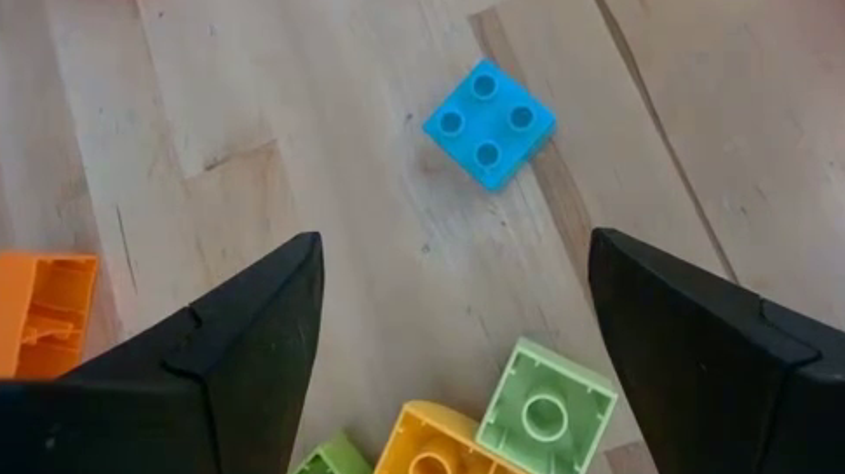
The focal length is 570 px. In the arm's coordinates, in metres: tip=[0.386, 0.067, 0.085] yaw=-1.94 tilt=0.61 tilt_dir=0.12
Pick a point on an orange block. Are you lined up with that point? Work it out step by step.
Orange block: pixel (11, 335)
Spot straight below the gripper: (528, 263)
Error right in the picture ~ -0.185 m
Error up in the picture ~ -0.027 m
Picture right, in the arm's axes = (cos(yaw), sin(yaw)) = (cos(-1.94), sin(-1.94)) = (-0.361, -0.933)
Picture up, in the arm's axes = (-sin(yaw), cos(yaw)) = (0.933, -0.361)
Move = error right * picture right + error up * picture up = -0.185 * (-0.361, -0.933) + (-0.027) * (0.933, -0.361) = (0.042, 0.182) m
Goal = tip + move = (0.386, 0.067) + (0.042, 0.182) = (0.428, 0.249) m
Length of the move = sqrt(0.042**2 + 0.182**2) = 0.187 m
Lined up (within 0.02 m)? 0.187 >= 0.02, so no
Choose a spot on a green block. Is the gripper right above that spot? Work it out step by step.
Green block: pixel (546, 420)
Spot straight below the gripper: (528, 263)
Error right in the picture ~ 0.006 m
Error up in the picture ~ -0.047 m
Picture right, in the arm's axes = (cos(yaw), sin(yaw)) = (cos(-1.94), sin(-1.94)) = (-0.361, -0.933)
Picture up, in the arm's axes = (-sin(yaw), cos(yaw)) = (0.933, -0.361)
Move = error right * picture right + error up * picture up = 0.006 * (-0.361, -0.933) + (-0.047) * (0.933, -0.361) = (-0.046, 0.011) m
Goal = tip + move = (0.386, 0.067) + (-0.046, 0.011) = (0.340, 0.078) m
Length of the move = sqrt((-0.046)**2 + 0.011**2) = 0.047 m
Lined up (within 0.02 m)? 0.047 >= 0.02, so no
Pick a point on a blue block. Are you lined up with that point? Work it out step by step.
Blue block: pixel (492, 126)
Spot straight below the gripper: (528, 263)
Error right in the picture ~ -0.007 m
Error up in the picture ~ 0.043 m
Picture right, in the arm's axes = (cos(yaw), sin(yaw)) = (cos(-1.94), sin(-1.94)) = (-0.361, -0.933)
Picture up, in the arm's axes = (-sin(yaw), cos(yaw)) = (0.933, -0.361)
Move = error right * picture right + error up * picture up = -0.007 * (-0.361, -0.933) + 0.043 * (0.933, -0.361) = (0.043, -0.009) m
Goal = tip + move = (0.386, 0.067) + (0.043, -0.009) = (0.429, 0.058) m
Length of the move = sqrt(0.043**2 + (-0.009)**2) = 0.044 m
Lined up (within 0.02 m)? 0.044 >= 0.02, so no
